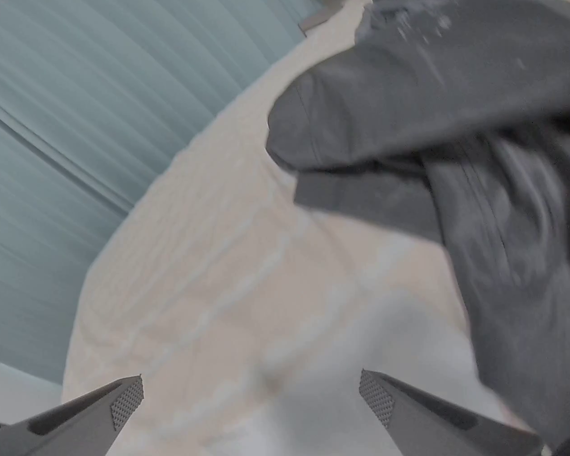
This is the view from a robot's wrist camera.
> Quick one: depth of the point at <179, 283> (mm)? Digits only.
270
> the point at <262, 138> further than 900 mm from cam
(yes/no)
no
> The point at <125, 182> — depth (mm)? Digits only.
943
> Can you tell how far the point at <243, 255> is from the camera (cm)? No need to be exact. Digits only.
23
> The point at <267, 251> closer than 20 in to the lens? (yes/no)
yes
